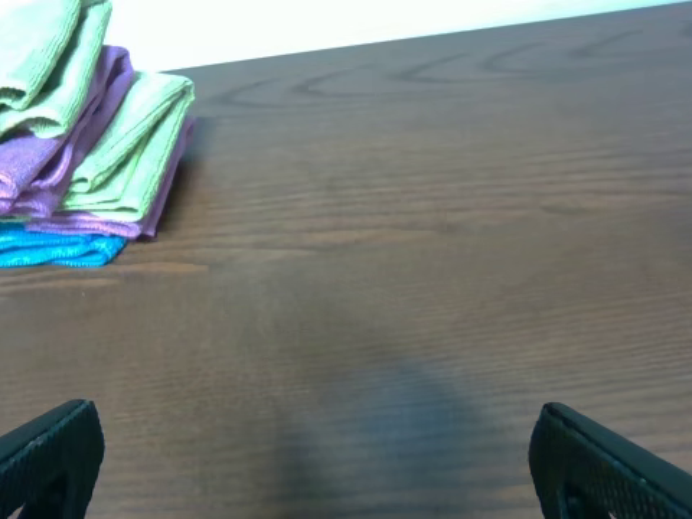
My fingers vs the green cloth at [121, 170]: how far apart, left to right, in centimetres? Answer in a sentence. To line the gripper up with the green cloth at [121, 170], it needs to move 13.0 centimetres left.
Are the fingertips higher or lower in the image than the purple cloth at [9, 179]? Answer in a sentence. In the image, the fingertips appear lower than the purple cloth at [9, 179].
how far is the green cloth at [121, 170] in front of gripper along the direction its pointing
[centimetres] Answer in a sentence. Only counting the approach direction, the green cloth at [121, 170] is forward of the fingertip plane by 24.3 centimetres.
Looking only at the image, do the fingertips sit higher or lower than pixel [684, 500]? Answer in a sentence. In the image, the fingertips appear higher than pixel [684, 500].
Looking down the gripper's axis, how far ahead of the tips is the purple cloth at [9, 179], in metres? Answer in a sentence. The fingertips would draw level with the purple cloth at [9, 179] after a forward move of 0.186 metres.
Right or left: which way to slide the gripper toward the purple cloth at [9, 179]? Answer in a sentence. To reach the purple cloth at [9, 179], the hand has to go left.
